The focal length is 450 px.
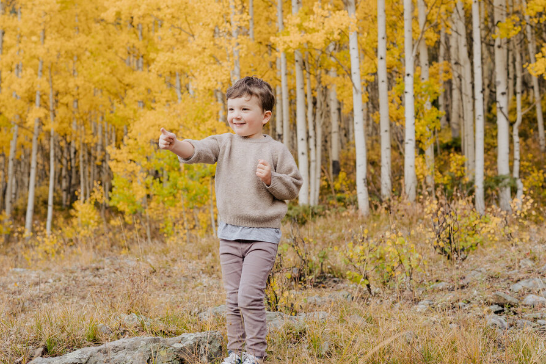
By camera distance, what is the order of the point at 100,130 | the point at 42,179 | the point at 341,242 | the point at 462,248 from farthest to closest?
the point at 42,179
the point at 100,130
the point at 341,242
the point at 462,248

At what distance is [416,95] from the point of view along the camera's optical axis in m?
10.5

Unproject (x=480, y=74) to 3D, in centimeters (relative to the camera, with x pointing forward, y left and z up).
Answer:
(878, -397, 207)

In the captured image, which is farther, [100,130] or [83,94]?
[100,130]

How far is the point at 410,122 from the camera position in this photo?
8955mm

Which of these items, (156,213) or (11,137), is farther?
(11,137)

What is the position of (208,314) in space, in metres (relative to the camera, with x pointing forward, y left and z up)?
(3.25, 0.47, -0.95)

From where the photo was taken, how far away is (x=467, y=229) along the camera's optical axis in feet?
18.2

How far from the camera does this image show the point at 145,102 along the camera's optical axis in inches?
558

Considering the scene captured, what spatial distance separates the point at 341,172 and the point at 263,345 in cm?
1115

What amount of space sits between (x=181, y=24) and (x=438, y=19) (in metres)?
6.40

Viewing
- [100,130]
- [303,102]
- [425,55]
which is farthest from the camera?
[100,130]

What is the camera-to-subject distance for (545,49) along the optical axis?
8.34m

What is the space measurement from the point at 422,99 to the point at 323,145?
11133 mm

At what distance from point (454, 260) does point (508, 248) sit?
1089 millimetres

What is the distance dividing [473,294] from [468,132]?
28.7 feet

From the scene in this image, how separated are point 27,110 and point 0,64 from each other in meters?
2.42

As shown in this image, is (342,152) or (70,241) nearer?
(70,241)

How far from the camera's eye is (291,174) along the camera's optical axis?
2.41 metres

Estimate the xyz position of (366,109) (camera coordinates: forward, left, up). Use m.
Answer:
(16.11, -3.33, 2.61)

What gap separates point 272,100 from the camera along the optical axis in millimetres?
2519

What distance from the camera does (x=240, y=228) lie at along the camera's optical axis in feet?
7.79

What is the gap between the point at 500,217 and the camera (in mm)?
6675
